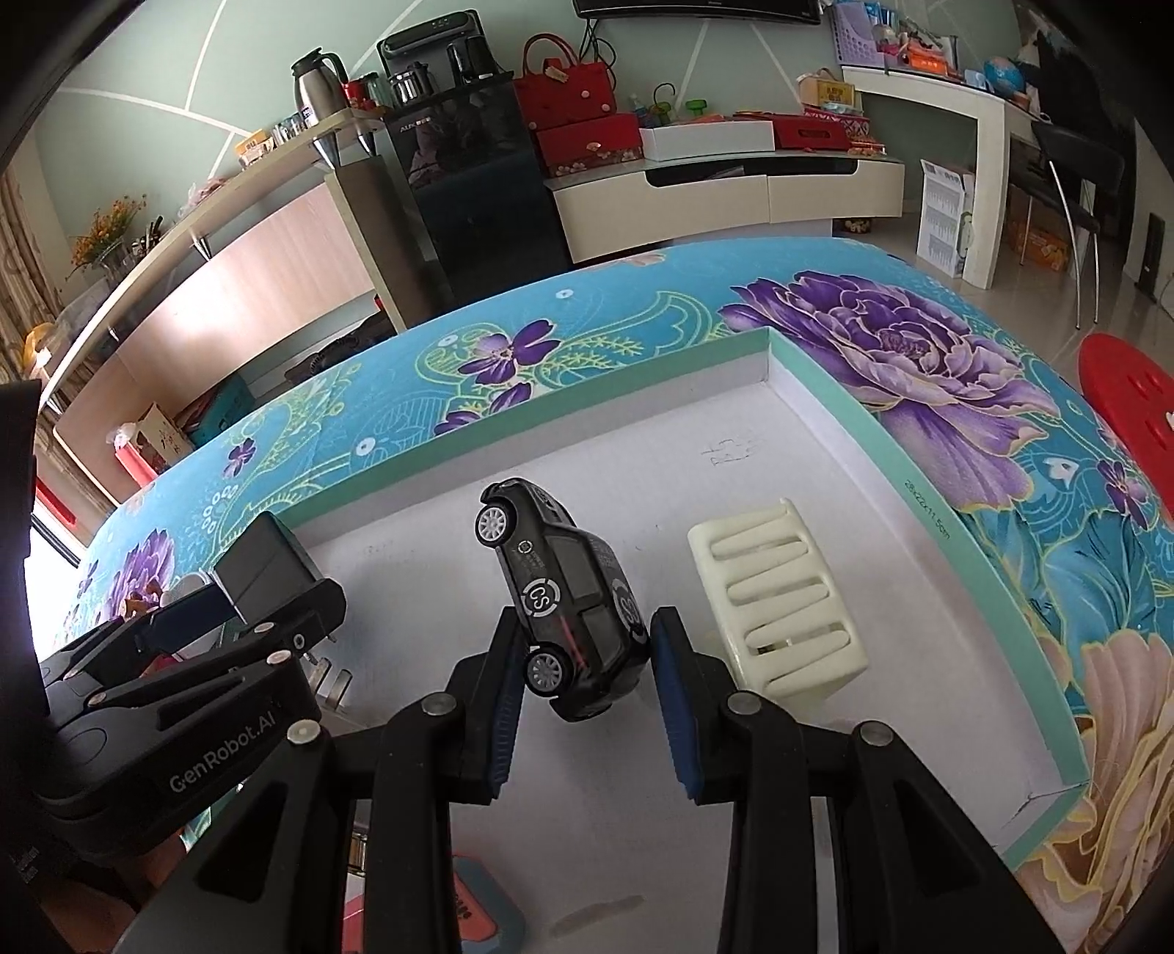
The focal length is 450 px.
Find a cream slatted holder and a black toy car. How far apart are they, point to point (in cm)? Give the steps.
Cream slatted holder: pixel (777, 601), depth ≈ 9.5 cm
Black toy car: pixel (565, 587), depth ≈ 11.3 cm
Offset across the image ≈ 4.9 cm
Depth offset = 11.3 - 9.5 = 1.8 cm
Total distance = √(offset across the image² + depth offset²) = √(4.9² + 1.8²) = 5.2 cm
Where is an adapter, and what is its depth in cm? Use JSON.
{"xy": [264, 561], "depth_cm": 14.8}
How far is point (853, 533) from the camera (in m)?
0.149
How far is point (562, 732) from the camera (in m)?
0.132
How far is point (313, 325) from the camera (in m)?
1.307
